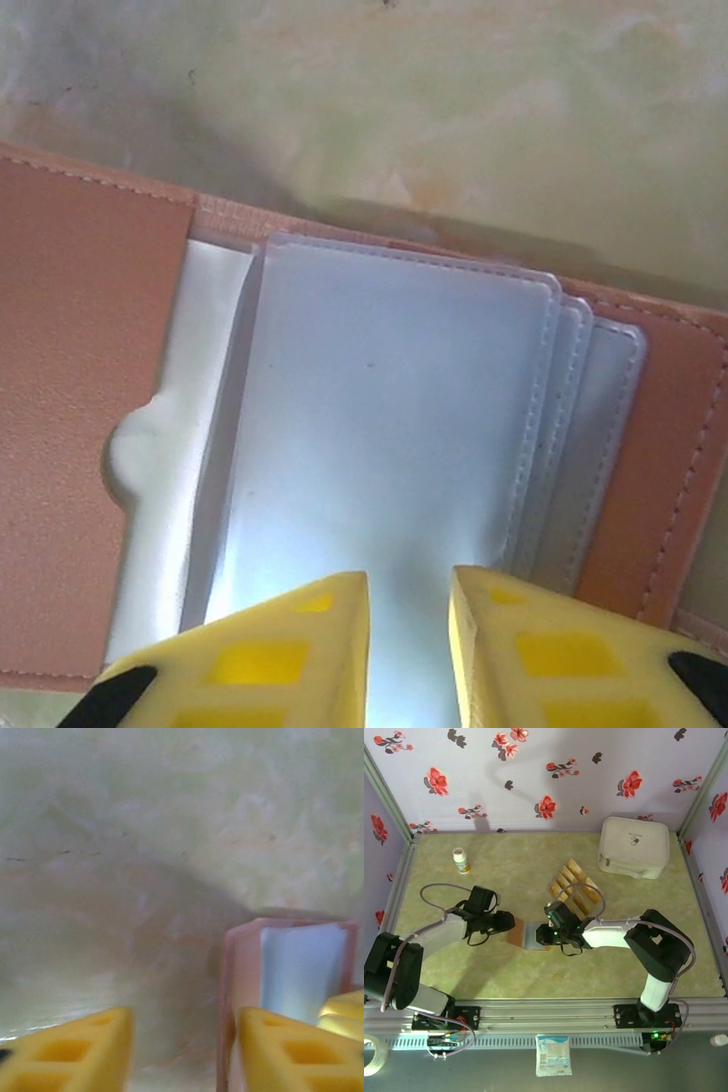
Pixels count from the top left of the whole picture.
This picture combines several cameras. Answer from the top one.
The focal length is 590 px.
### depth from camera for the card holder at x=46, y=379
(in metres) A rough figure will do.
The card holder at x=46, y=379 sits about 0.11 metres away.

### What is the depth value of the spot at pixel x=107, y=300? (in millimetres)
Maybe 108 millimetres.

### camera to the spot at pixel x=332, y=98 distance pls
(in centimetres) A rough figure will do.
Around 12 centimetres.

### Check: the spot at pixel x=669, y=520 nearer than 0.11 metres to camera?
yes

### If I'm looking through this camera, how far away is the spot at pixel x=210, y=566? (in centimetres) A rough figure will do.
Looks like 12 centimetres.

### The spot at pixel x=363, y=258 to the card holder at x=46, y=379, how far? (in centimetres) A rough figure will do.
My estimate is 6 centimetres.

